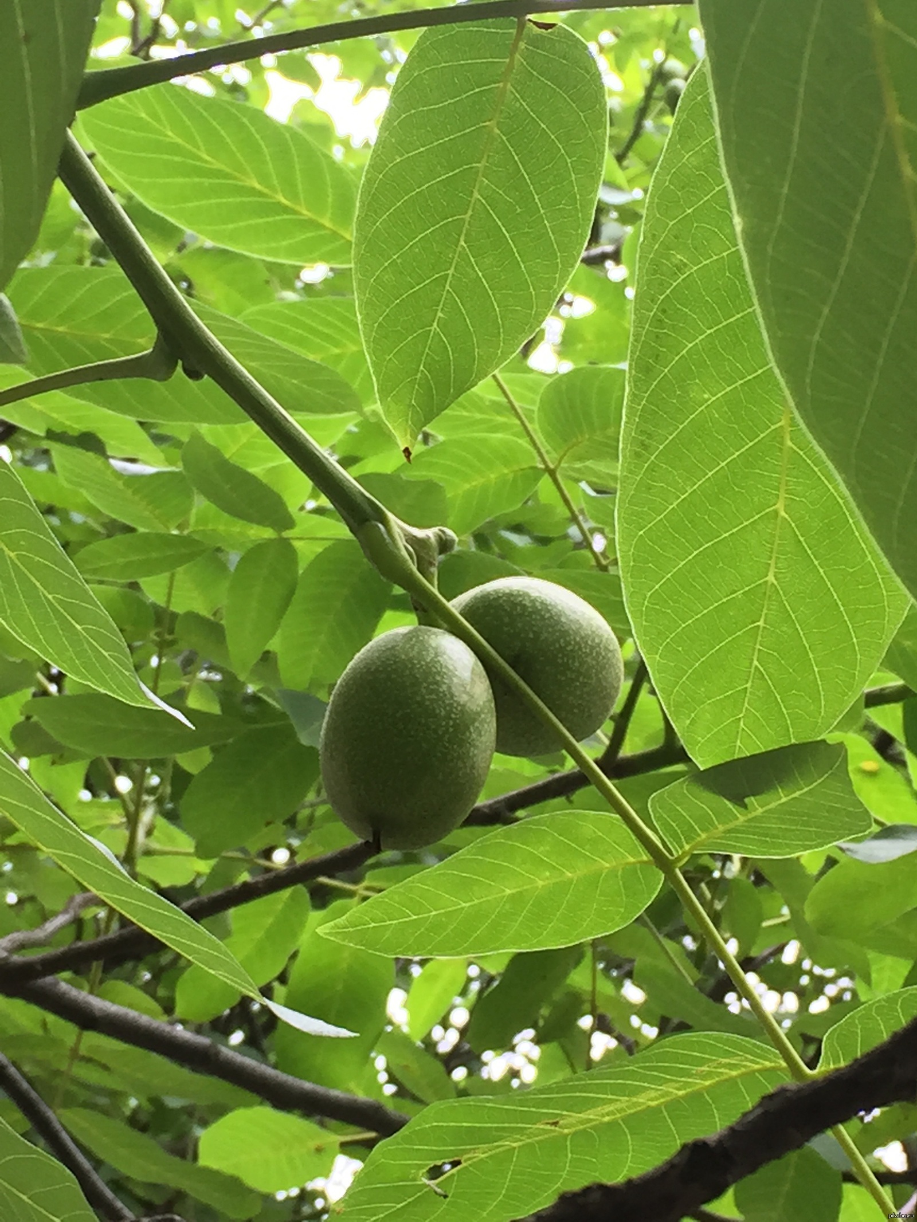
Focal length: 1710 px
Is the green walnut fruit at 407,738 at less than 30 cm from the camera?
No.
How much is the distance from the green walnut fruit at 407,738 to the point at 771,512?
About 9.7 cm.
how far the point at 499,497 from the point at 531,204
About 16.0 cm.
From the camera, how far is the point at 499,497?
About 49.9 cm.
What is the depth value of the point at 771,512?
About 32.6 cm.
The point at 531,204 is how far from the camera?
About 34.7 cm.
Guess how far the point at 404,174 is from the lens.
About 34.3 cm.
